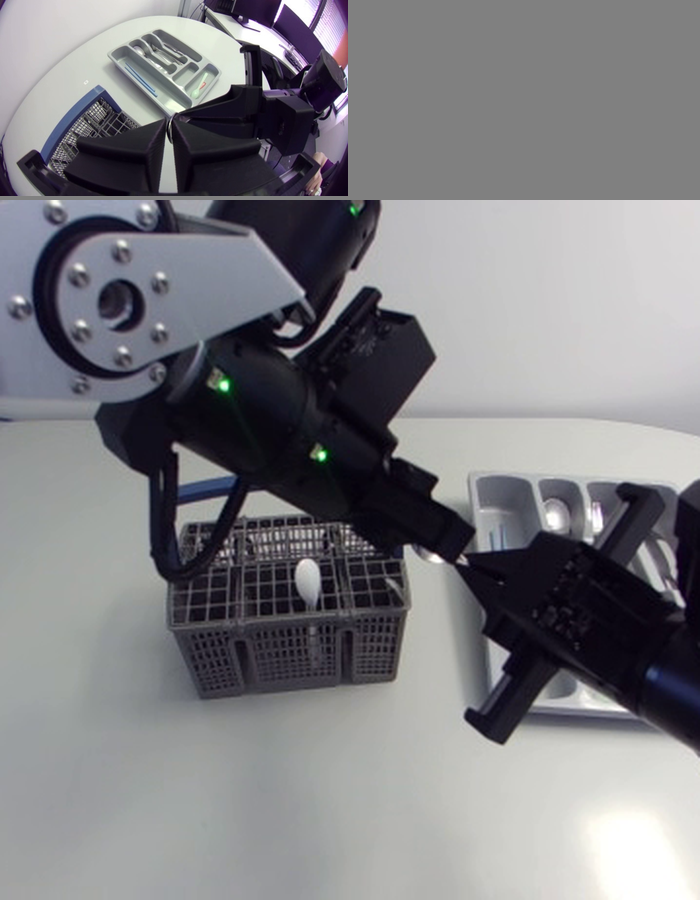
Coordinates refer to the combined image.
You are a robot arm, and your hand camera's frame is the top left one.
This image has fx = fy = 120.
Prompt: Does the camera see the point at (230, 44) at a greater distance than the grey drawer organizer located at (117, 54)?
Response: yes

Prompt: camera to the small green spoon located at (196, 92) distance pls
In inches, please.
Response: 16.2

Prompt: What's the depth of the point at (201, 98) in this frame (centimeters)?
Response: 37.7

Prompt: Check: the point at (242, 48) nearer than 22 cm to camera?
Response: yes

